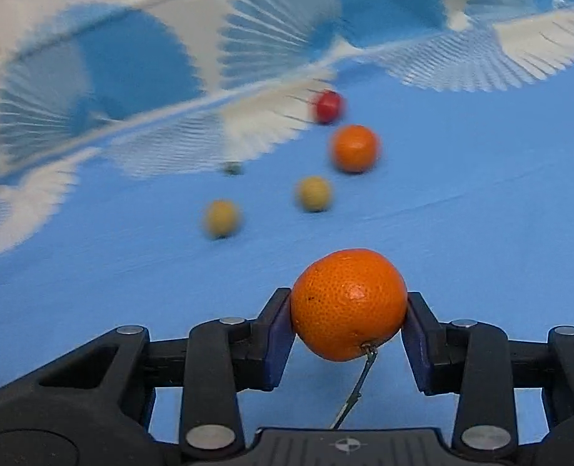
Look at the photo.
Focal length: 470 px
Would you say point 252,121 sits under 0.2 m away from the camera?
No.

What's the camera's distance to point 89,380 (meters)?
Close to 0.086 m.

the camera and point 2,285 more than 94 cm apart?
No.

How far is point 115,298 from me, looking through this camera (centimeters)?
I'd estimate 34.9 cm.

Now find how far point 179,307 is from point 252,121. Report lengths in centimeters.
About 21.7 cm.

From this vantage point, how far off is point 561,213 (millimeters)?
Looks like 275 mm.

